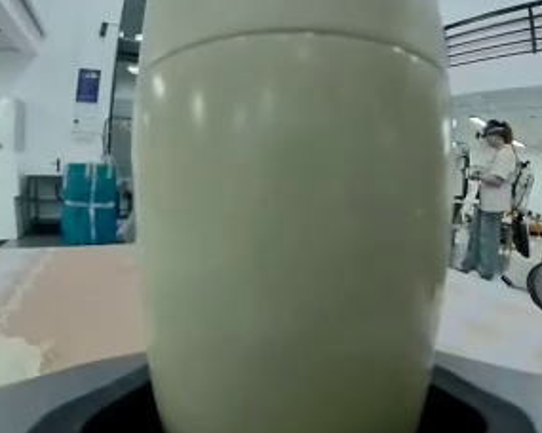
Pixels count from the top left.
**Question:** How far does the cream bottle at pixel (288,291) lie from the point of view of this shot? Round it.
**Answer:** 5 centimetres

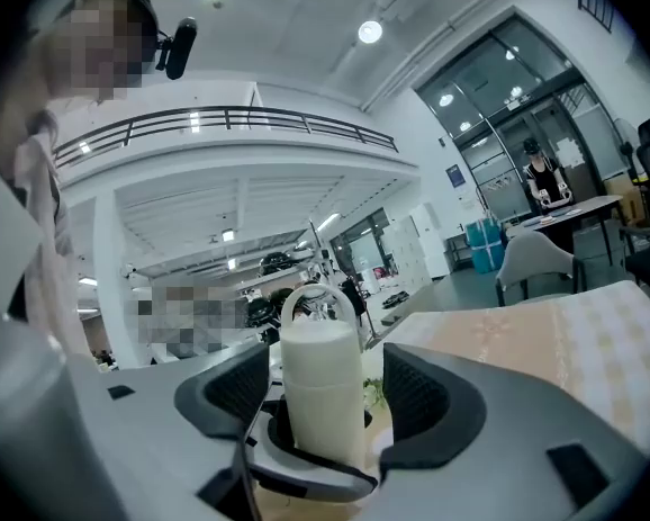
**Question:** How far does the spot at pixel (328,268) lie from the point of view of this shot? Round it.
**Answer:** 192 centimetres

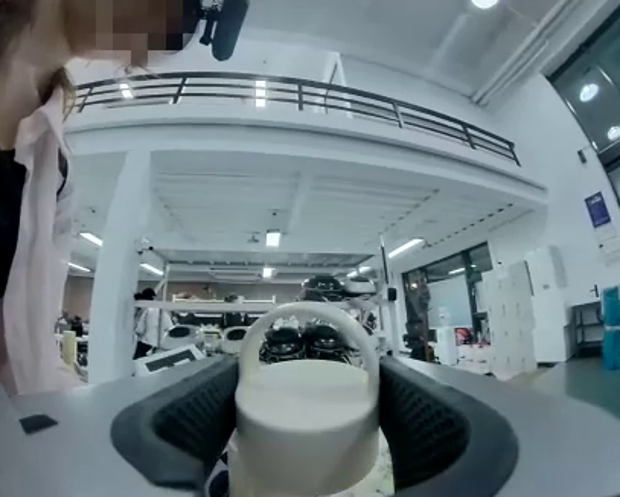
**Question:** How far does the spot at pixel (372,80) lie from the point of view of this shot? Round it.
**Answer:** 316 centimetres

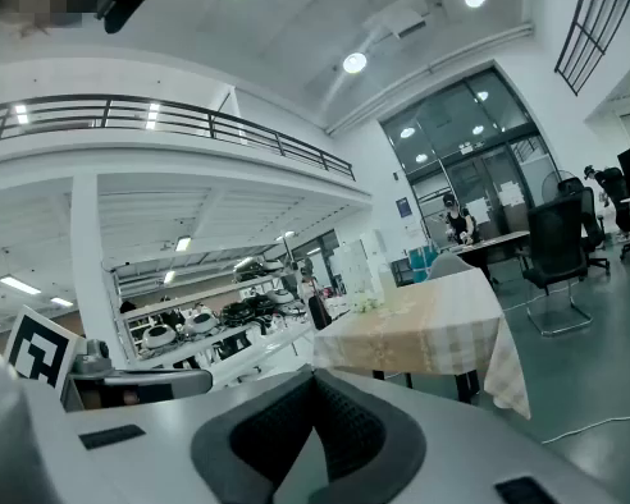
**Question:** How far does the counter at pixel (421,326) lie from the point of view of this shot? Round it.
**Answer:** 52 centimetres

